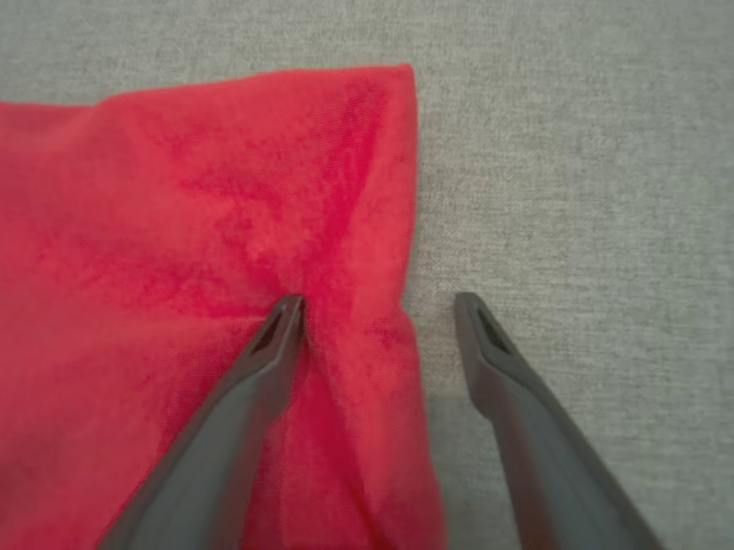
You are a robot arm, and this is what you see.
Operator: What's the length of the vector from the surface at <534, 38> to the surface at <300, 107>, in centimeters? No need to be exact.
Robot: Close to 8 centimeters.
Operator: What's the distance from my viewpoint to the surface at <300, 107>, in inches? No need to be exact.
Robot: I'd estimate 4 inches.
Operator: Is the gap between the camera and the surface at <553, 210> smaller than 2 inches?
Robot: No.
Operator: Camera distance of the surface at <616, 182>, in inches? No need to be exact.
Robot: 4 inches.
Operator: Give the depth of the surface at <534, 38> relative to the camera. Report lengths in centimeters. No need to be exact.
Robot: Around 12 centimeters.
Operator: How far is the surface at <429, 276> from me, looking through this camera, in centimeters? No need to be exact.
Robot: It's roughly 10 centimeters from the lens.
